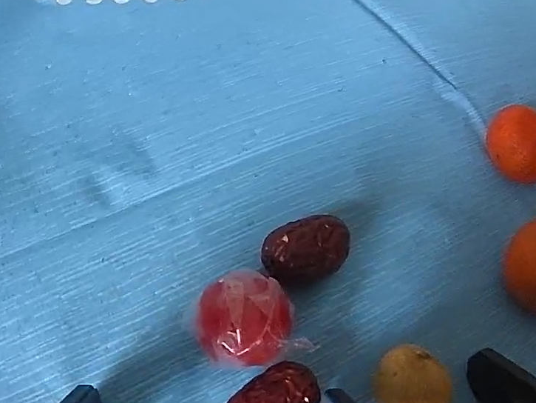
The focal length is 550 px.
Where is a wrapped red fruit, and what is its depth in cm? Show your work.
Pixel: (245, 319)
Edges: (194, 318), (293, 318)
Span in the image = 293 - 194 = 99 px
Actual span ≈ 2.9 cm
Distance = focal length · actual span / span in the image = 550 · 2.9 / 99 = 16.1 cm
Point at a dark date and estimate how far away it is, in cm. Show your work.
Pixel: (307, 249)
Edges: (296, 220), (316, 282)
Span in the image = √((316 - 296)² + (282 - 220)²) = 65 px
Actual span ≈ 2.2 cm
Distance = focal length · actual span / span in the image = 550 · 2.2 / 65 = 18.6 cm
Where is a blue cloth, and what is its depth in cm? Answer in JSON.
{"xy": [7, 218], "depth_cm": 19.2}
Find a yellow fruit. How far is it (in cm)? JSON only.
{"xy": [412, 384], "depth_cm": 15.6}
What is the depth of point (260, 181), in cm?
21.0
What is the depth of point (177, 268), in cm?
18.8
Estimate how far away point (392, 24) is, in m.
0.28
